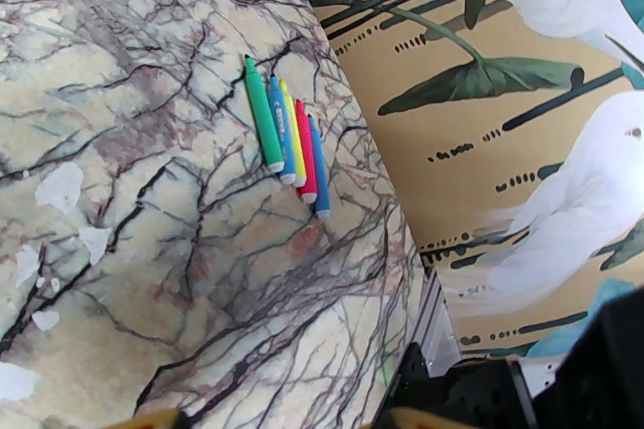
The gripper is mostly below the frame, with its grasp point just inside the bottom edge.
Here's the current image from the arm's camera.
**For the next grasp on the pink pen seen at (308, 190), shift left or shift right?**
right

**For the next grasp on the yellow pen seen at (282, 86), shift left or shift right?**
right

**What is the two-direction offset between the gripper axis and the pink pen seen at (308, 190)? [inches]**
1.6 inches to the right, then 3.3 inches down

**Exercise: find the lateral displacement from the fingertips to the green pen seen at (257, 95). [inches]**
0.3 inches to the left

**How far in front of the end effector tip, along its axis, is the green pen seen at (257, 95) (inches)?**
13.4 inches

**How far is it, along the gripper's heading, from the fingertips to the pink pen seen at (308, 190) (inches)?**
12.6 inches

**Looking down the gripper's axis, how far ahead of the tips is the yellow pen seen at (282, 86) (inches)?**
15.4 inches

